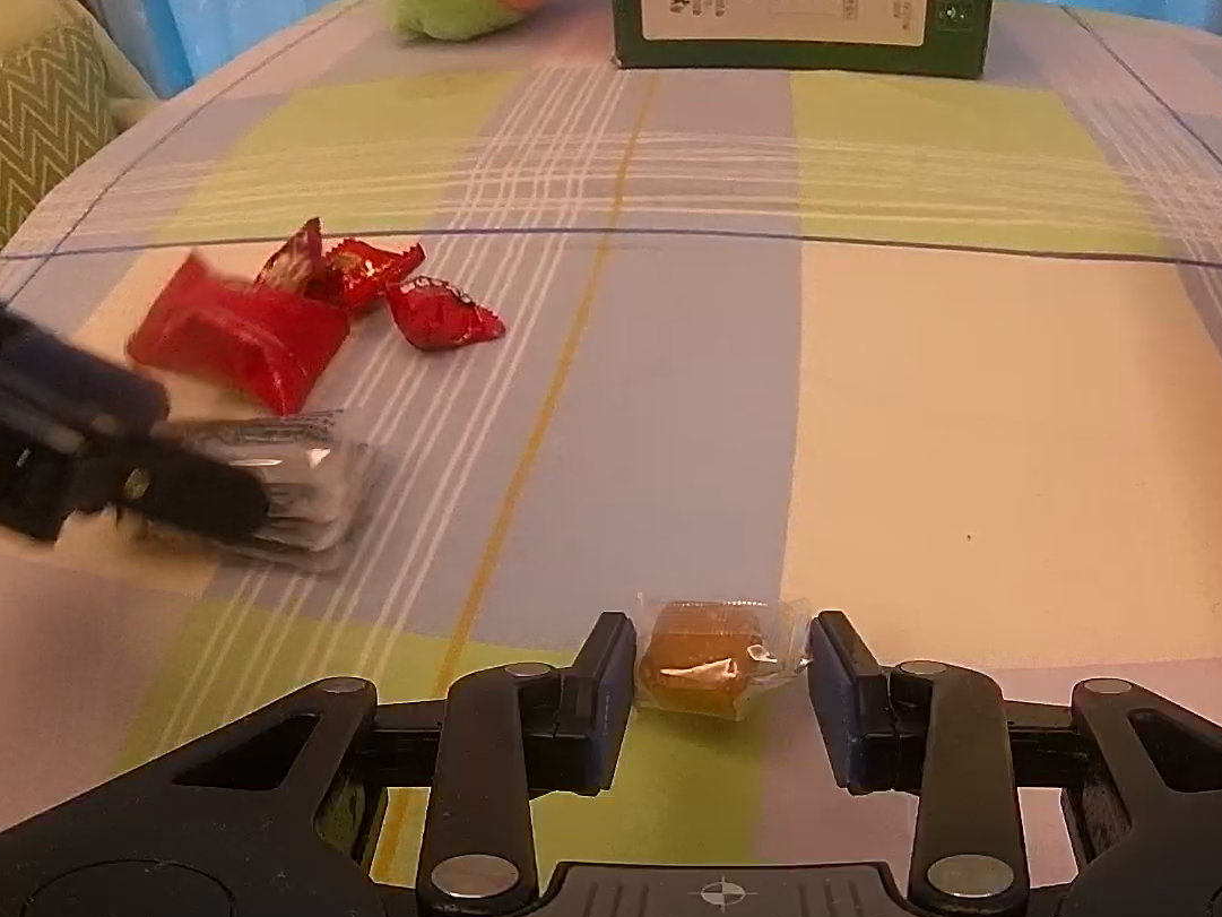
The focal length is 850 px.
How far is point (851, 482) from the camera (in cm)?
22.2
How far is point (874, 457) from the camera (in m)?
0.23
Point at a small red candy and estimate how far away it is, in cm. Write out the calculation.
Pixel: (438, 318)
Endpoints: (440, 280), (454, 348)
Size in the image = sqrt((454 - 440)^2 + (348 - 280)^2) = 69 px
Physical size: about 2.2 cm
Depth = focal length * physical size / size in the image = 850 * 2.2 / 69 = 27.1 cm
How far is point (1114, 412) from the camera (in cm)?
24.0
